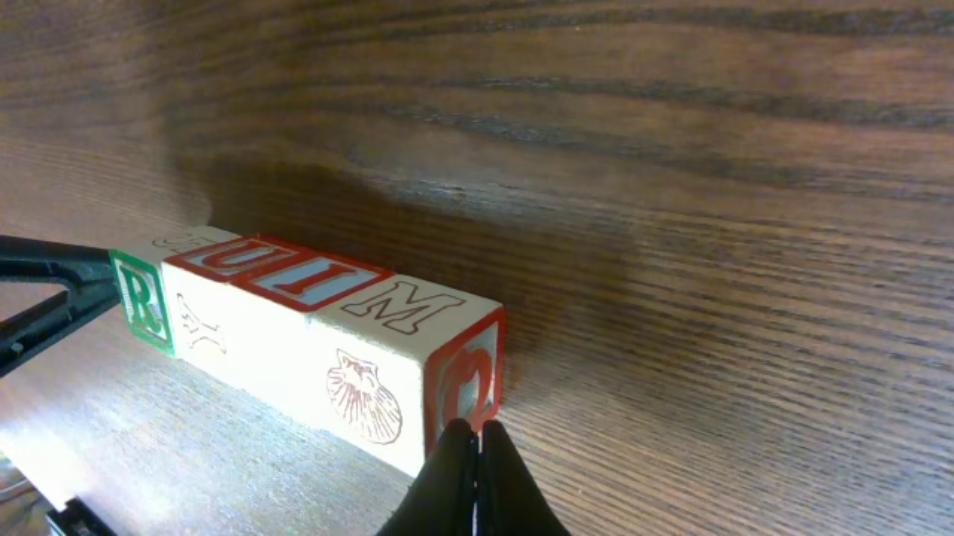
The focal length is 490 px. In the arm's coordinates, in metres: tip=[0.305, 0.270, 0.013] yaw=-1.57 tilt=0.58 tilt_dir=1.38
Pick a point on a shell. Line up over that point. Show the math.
Shell: at (365, 390)
Spot straight below the gripper: (525, 389)
Offset right in the picture ≈ -0.020 m
Offset up in the picture ≈ 0.009 m
Picture right, in the arm's axes = (cos(yaw), sin(yaw)) = (cos(-1.57), sin(-1.57)) = (0.001, -1.000)
Picture up, in the arm's axes = (-sin(yaw), cos(yaw)) = (1.000, 0.001)
Move = offset right * picture right + offset up * picture up = -0.020 * (0.001, -1.000) + 0.009 * (1.000, 0.001) = (0.009, 0.020) m
Goal = tip + move = (0.305, 0.270) + (0.009, 0.020) = (0.314, 0.290) m
Length of the move = sqrt(0.009^2 + 0.020^2) = 0.022 m
Already lined up (within 0.02 m)? 0.022 >= 0.02, so no
